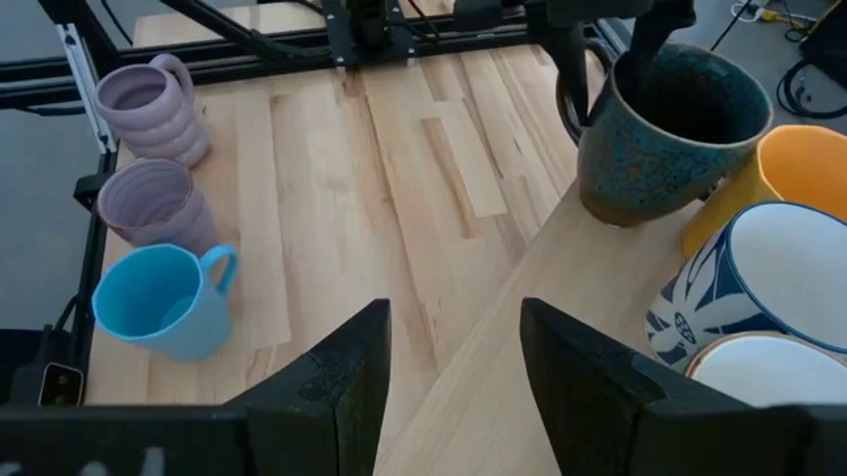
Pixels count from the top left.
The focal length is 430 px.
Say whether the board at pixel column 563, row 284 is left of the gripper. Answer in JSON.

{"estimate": false}

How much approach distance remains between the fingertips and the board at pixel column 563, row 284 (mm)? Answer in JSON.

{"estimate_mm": 196}

